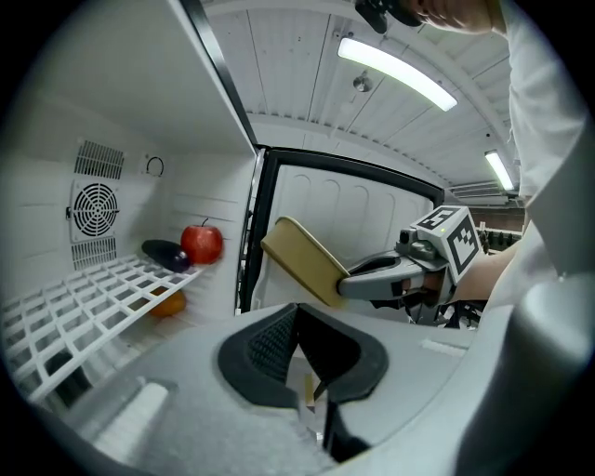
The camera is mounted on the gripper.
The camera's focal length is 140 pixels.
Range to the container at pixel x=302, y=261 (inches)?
Its depth is about 6.7 inches.
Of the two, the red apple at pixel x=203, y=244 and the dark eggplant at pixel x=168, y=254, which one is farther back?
Probably the red apple.
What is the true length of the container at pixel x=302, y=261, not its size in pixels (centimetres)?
11.1 centimetres.
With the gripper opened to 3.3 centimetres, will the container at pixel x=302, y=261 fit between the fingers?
No.
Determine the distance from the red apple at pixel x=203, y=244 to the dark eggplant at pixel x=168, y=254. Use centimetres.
That's roughly 5.9 centimetres.
